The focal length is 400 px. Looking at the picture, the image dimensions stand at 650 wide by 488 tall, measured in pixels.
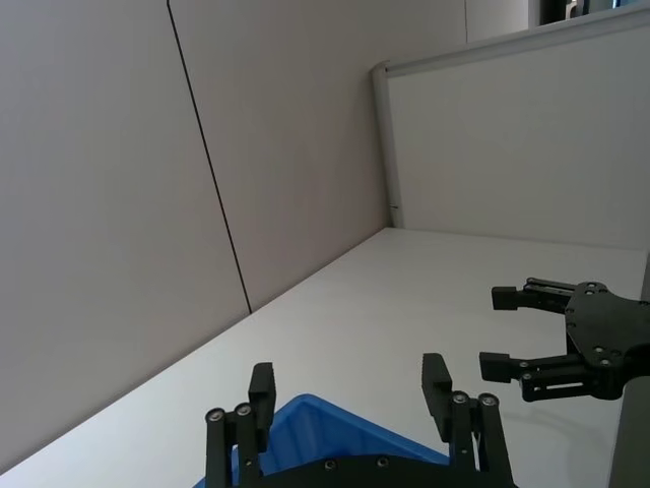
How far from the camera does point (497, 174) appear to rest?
0.742 meters

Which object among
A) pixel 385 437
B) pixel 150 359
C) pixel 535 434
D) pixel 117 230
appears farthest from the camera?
pixel 150 359

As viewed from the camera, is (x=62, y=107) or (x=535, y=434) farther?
(x=62, y=107)

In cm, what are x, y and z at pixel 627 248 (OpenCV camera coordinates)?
(49.5, 1.7, 65.4)

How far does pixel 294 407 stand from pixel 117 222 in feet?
1.045

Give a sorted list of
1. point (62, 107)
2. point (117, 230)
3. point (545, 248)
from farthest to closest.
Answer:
1. point (545, 248)
2. point (117, 230)
3. point (62, 107)

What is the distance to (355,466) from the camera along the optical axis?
0.125 meters

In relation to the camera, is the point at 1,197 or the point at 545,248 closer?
the point at 1,197

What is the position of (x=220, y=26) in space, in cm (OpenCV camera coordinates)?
(-15.3, -30.5, 57.5)

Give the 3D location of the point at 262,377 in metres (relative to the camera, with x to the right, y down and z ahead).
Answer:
(-0.028, 0.061, 0.174)

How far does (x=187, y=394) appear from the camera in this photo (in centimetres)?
49.0

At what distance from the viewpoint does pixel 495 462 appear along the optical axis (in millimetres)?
136

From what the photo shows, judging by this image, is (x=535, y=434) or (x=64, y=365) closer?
(x=535, y=434)

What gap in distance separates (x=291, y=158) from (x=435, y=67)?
1.038 ft

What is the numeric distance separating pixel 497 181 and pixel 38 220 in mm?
712

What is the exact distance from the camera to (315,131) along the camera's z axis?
745 mm

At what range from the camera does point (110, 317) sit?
0.492 metres

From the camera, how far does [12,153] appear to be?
40.4 cm

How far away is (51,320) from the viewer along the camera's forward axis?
1.449 ft

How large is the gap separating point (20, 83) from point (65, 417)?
37.0 centimetres

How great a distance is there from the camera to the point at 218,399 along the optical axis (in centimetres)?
47.5

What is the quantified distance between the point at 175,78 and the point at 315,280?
1.321 ft

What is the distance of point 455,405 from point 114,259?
1.509 feet
